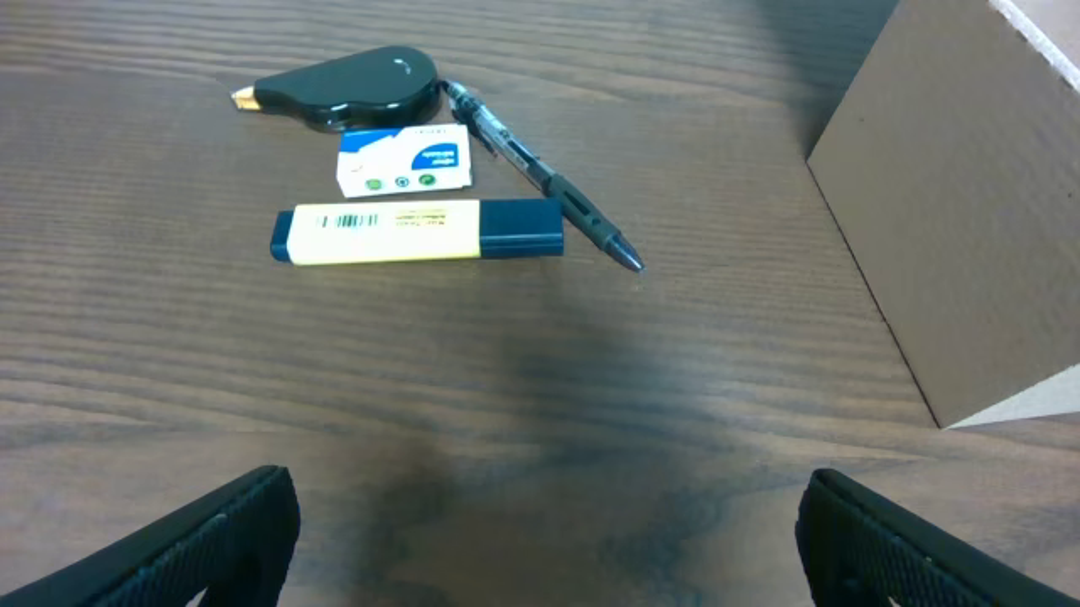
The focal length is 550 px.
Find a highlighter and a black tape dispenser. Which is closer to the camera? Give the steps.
Highlighter: at (355, 233), depth ≈ 21.4 cm
Black tape dispenser: at (365, 90), depth ≈ 25.3 cm
Depths: 21.4 < 25.3
Closer: highlighter
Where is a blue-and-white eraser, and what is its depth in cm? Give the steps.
Pixel: (395, 161)
Edge pixels: (338, 165), (470, 156)
Size in the image = √((470 − 338)² + (165 − 156)²) = 132 px
Actual size ≈ 5.6 cm
Distance = focal length × actual size / size in the image = 550 × 5.6 / 132 = 23.3 cm
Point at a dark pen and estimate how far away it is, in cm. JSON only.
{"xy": [475, 115], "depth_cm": 25.9}
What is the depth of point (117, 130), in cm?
26.0
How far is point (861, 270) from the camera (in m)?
0.23
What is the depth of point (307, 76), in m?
0.26
